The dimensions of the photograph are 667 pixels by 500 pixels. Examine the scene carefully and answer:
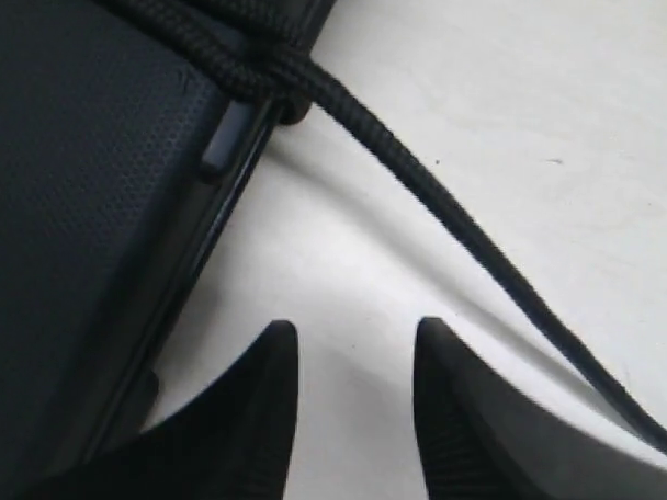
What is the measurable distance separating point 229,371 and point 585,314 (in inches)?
5.27

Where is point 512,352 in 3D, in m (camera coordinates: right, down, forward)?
(0.059, 0.034, 0.179)

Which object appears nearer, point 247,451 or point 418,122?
point 247,451

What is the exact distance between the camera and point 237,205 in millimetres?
183

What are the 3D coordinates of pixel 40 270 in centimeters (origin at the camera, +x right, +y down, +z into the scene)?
(-6.3, 0.4, 11.8)

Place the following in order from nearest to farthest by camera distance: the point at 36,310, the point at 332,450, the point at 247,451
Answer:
1. the point at 247,451
2. the point at 36,310
3. the point at 332,450

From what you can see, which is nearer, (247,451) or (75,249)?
(247,451)

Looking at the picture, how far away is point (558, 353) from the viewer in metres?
0.179

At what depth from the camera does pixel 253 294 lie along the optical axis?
0.179m

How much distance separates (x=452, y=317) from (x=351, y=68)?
9.3 centimetres

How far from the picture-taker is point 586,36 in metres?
0.192

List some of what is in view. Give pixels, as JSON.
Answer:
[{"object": "black cord", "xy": [428, 189]}]

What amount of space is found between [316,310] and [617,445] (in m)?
0.106

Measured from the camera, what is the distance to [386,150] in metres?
0.127

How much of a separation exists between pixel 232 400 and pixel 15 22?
3.99 inches

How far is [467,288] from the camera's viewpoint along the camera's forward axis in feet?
0.593

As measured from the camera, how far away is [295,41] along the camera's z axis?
124 mm

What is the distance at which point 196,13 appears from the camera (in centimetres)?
12.3
